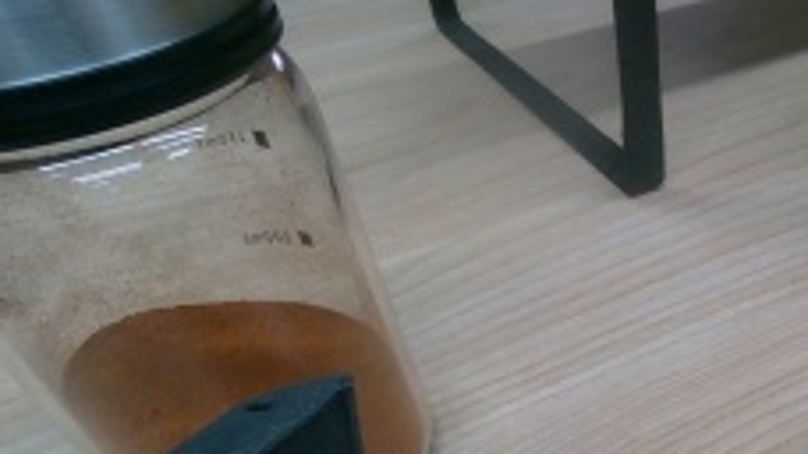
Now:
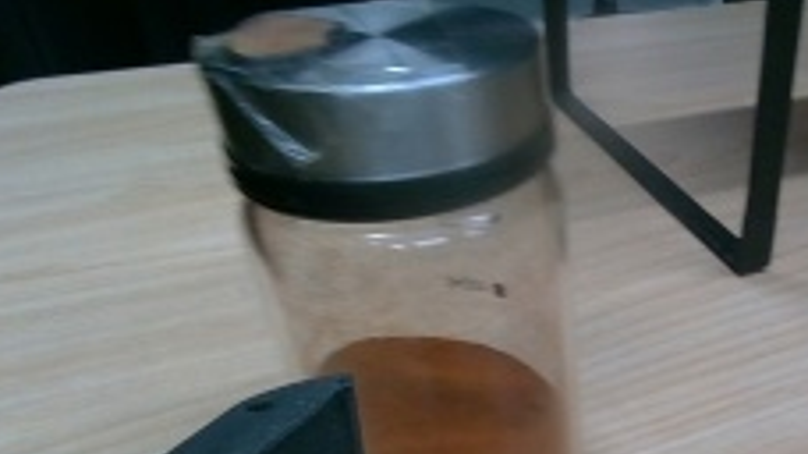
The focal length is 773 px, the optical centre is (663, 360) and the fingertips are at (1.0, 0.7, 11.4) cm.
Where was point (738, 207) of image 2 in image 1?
[622, 117]
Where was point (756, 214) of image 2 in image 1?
[636, 122]
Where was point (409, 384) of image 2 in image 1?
[200, 362]
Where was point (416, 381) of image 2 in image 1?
[208, 357]
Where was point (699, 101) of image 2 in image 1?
[602, 13]
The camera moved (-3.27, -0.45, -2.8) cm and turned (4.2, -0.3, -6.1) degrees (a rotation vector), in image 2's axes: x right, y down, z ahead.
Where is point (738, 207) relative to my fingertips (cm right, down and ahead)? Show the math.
In image 1: (622, 117)
Lens distortion: small
Corrected for the turn = (622, 117) rotated by (-4.2, 0.3, 6.1) degrees = (649, 175)
Shift in x = 649 - 738 = -89 px
Pixels from centre = 649 - 663 = -14 px
Depth = (focal length × move right - pixels from centre × move ahead) / shift = (773 × (-3.27) - (-14) × (-2.8)) / (-89) = (-2527.71 - 39.2) / (-89) = -2566.91 / (-89) = 28.8 cm
Right of the camera = (x - centre x) × depth / focal length = (738 - 663) × 28.8 / 773 = 2.8 cm
Down from the camera = (y - centre y) × depth / focal length = (207 - 360) × 28.8 / 773 = -5.7 cm
Offset = (right, down, depth) - fingertips = (2.8, -5.7, 28.8) - (1.0, 0.7, 11.4) = (1.8, -6.4, 17.4) cm
Between the fingers? no
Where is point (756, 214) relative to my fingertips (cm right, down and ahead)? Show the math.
In image 1: (636, 122)
Lens distortion: small
Corrected for the turn = (636, 122) rotated by (-4.2, 0.3, 6.1) degrees = (663, 181)
Shift in x = 663 - 756 = -93 px
Pixels from centre = 663 - 663 = 0 px
Depth = (focal length × move right - pixels from centre × move ahead) / shift = (773 × (-3.27) - 0 × (-2.8)) / (-93) = (-2527.71 - 0) / (-93) = -2527.71 / (-93) = 27.2 cm
Right of the camera = (x - centre x) × depth / focal length = (756 - 663) × 27.2 / 773 = 3.3 cm
Down from the camera = (y - centre y) × depth / focal length = (214 - 360) × 27.2 / 773 = -5.1 cm
Offset = (right, down, depth) - fingertips = (3.3, -5.1, 27.2) - (1.0, 0.7, 11.4) = (2.3, -5.8, 15.8) cm
Between the fingers? no
